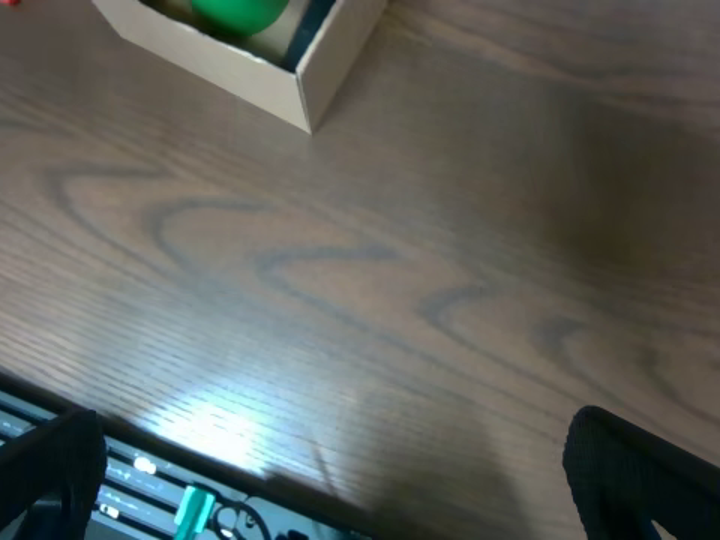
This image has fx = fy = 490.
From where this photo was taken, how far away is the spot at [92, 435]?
90 mm.
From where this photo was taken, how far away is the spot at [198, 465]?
371 mm.
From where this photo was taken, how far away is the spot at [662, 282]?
393 mm.
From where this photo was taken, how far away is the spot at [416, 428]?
377 mm.
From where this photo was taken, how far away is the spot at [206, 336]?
382 mm.
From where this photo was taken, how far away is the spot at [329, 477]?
372 mm.
